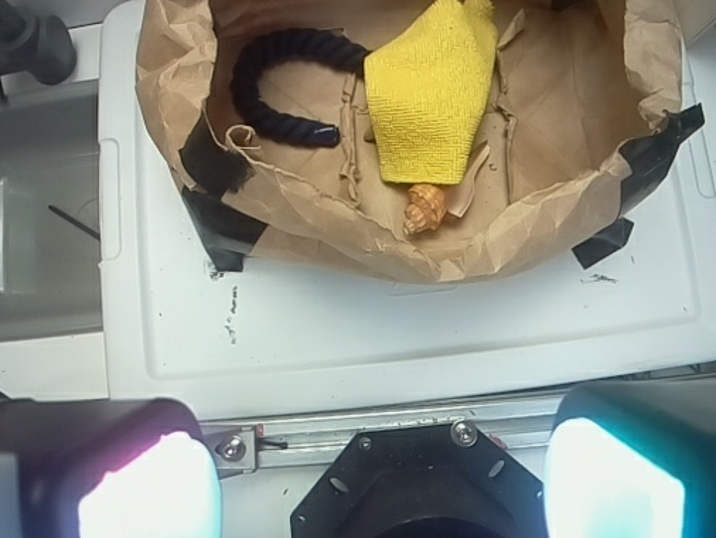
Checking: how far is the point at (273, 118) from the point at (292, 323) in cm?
13.2 centimeters
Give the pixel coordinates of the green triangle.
not in this picture
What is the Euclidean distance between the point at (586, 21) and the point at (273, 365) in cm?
29.3 centimeters
